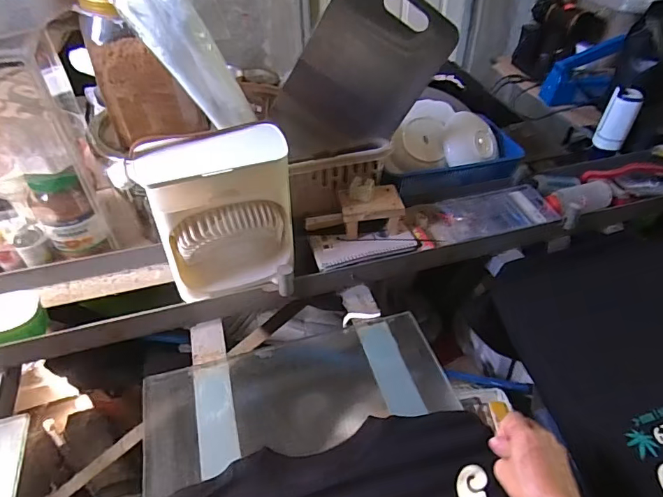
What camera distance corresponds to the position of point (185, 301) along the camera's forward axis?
0.759 meters

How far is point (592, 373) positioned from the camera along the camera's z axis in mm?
905

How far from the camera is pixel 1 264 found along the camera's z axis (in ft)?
2.528

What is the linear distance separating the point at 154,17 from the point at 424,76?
0.422 metres

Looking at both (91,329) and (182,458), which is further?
(91,329)

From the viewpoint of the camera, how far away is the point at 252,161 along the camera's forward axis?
0.625 m

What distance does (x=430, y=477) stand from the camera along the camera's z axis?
539 millimetres

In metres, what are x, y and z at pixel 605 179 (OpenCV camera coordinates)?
(0.573, -0.144, 0.921)

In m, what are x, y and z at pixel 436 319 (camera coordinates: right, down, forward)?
(0.338, 0.228, 1.448)

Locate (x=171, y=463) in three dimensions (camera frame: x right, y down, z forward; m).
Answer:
(-0.195, 0.264, 0.572)

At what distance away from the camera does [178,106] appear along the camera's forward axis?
68.3cm

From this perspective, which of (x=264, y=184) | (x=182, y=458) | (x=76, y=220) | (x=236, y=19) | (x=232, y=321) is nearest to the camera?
(x=182, y=458)

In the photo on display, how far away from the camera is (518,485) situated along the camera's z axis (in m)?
0.478

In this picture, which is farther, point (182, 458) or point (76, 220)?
point (76, 220)

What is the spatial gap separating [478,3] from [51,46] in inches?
81.52

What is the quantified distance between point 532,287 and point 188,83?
2.708 ft

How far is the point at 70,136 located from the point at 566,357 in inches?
39.73

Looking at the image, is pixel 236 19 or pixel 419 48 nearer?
pixel 419 48

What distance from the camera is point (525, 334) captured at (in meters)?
1.047

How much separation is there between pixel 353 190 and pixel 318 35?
0.825ft

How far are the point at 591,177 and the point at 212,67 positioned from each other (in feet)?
2.612

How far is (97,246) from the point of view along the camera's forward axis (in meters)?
0.798

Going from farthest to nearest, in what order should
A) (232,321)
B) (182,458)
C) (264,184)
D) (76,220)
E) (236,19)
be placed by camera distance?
(236,19) → (232,321) → (76,220) → (264,184) → (182,458)
